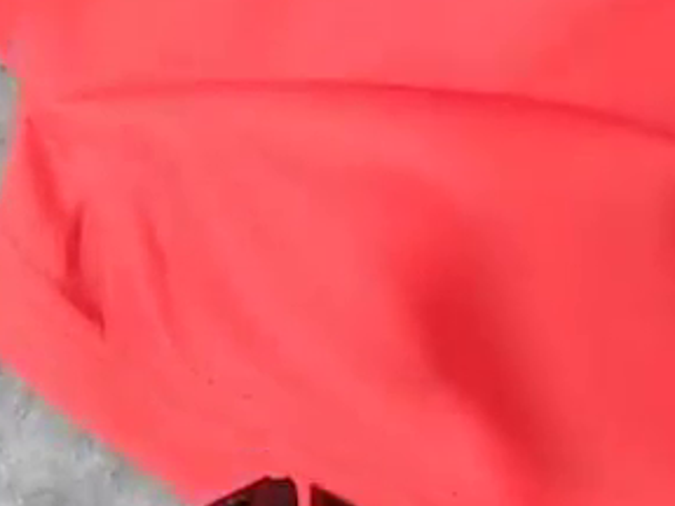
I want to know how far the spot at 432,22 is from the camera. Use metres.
Close to 0.147 metres.

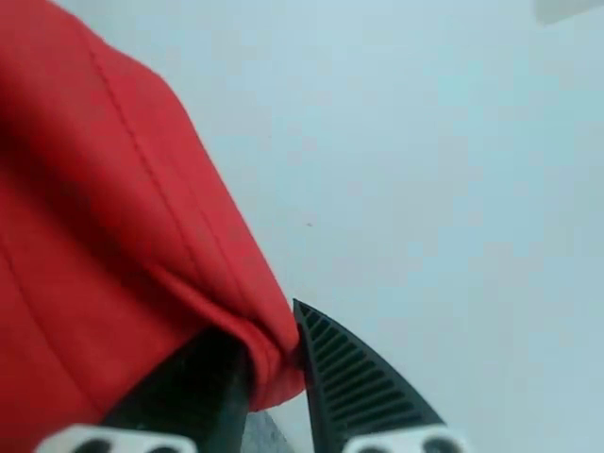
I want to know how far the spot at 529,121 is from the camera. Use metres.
Close to 0.313 metres.

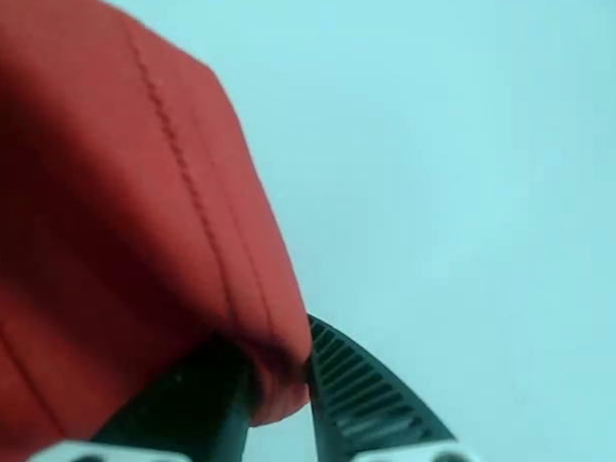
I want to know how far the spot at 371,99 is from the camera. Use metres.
Close to 0.405 metres.

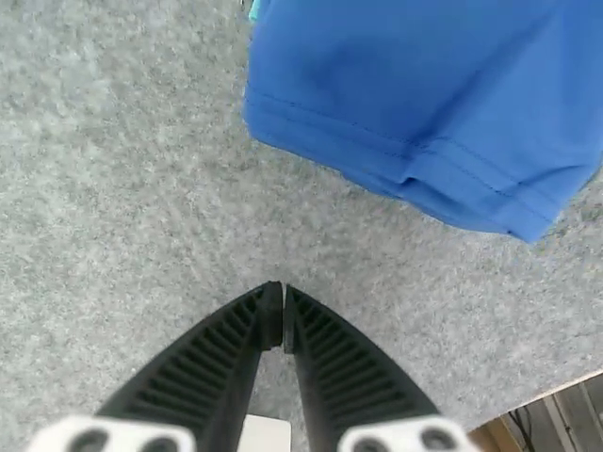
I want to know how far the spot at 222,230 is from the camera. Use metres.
Close to 0.238 metres.

